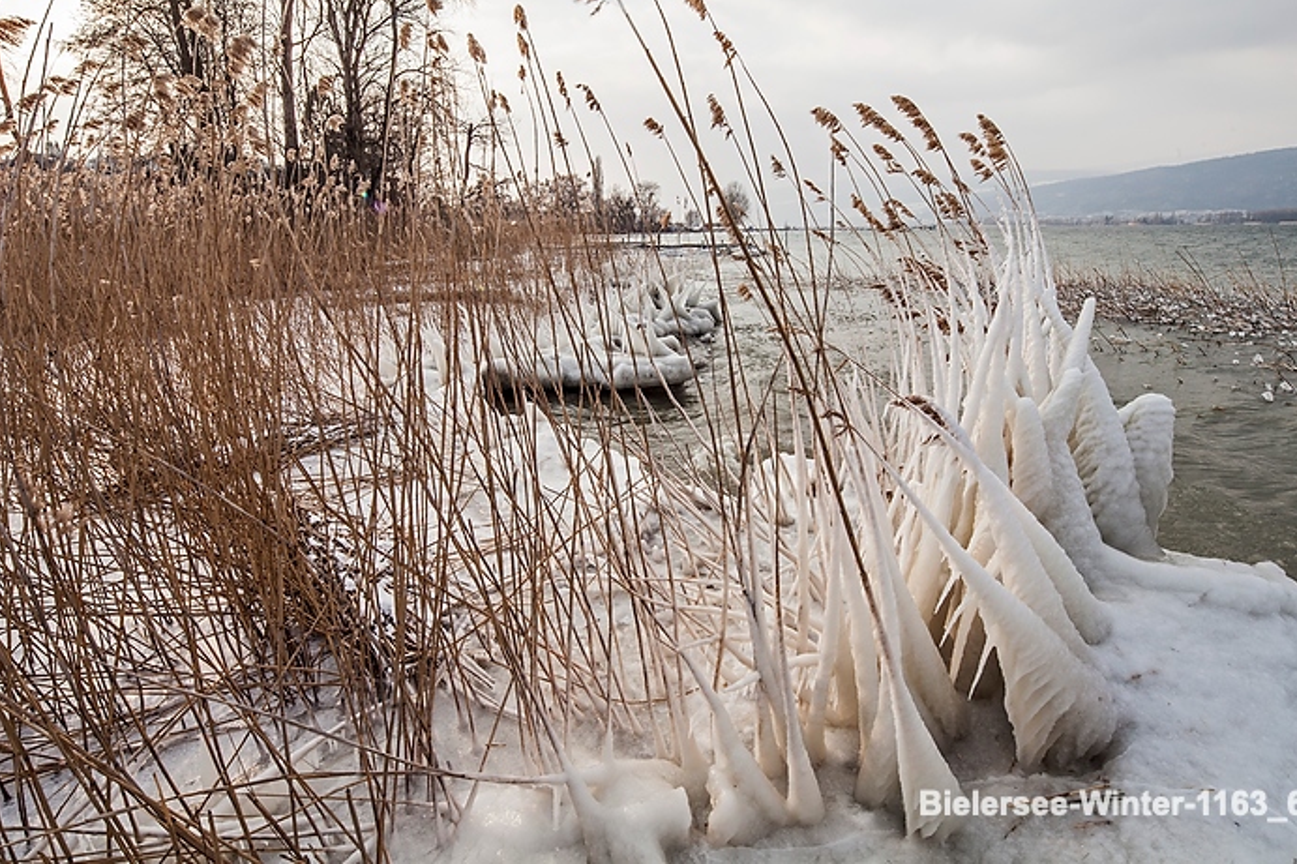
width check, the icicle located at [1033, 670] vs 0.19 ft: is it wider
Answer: yes
